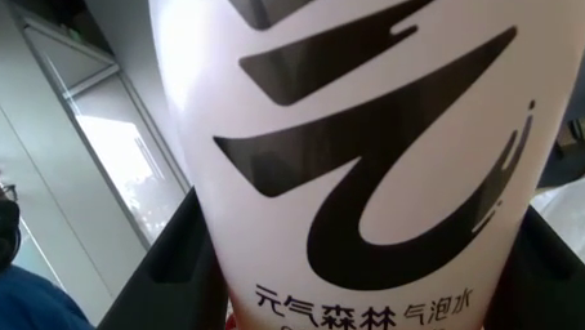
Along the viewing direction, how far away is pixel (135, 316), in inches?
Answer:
2.8
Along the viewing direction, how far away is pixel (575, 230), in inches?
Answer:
21.6
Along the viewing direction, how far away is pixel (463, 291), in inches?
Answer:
2.8
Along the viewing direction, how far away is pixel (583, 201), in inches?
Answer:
21.4
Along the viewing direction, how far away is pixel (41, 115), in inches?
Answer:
99.0
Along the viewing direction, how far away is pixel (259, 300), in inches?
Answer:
3.0
